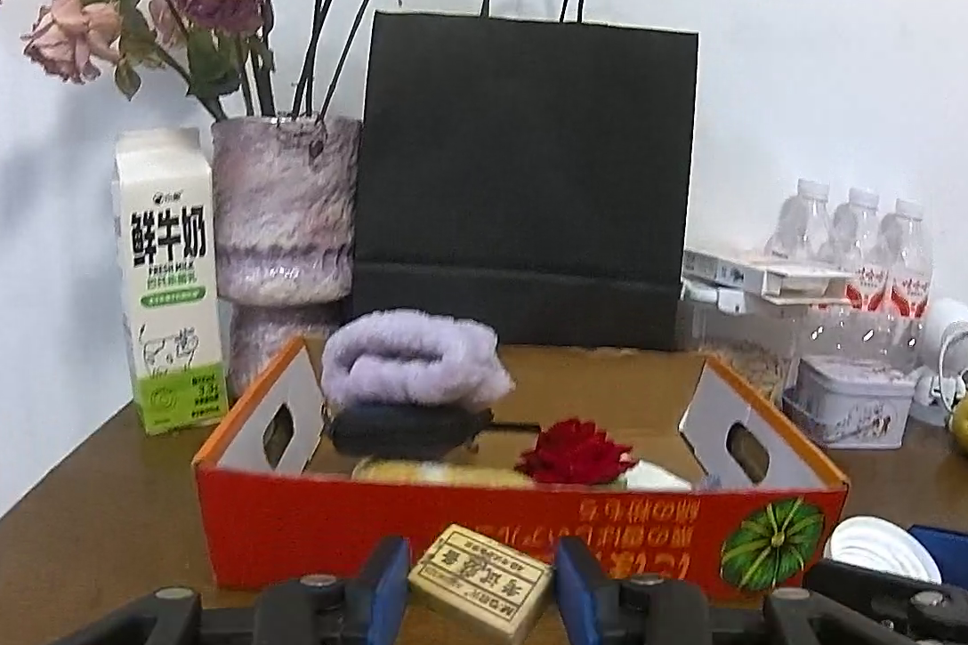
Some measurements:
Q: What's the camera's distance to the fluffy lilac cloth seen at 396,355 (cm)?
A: 32.2 cm
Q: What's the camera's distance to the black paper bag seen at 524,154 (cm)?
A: 47.1 cm
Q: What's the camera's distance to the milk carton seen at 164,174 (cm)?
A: 42.6 cm
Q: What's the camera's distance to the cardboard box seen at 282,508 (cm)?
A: 29.0 cm
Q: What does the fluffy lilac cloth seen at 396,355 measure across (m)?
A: 0.044 m
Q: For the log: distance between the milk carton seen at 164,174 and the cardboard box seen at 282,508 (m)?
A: 0.287 m
